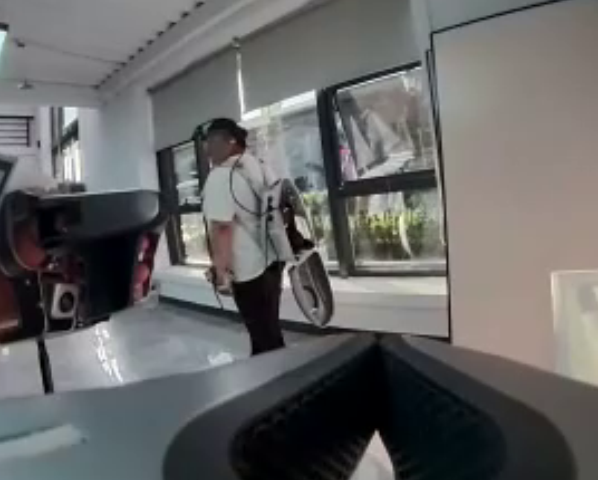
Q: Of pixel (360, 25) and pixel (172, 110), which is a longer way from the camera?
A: pixel (172, 110)
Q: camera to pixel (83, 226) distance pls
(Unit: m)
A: 0.25 meters
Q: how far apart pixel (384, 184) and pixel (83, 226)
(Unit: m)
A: 2.39 meters
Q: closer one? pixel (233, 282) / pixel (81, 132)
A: pixel (233, 282)
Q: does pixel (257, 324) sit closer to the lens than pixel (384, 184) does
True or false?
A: true
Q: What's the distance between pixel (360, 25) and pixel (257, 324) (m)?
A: 2.17 meters
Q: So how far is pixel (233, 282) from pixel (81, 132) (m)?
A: 5.48 meters
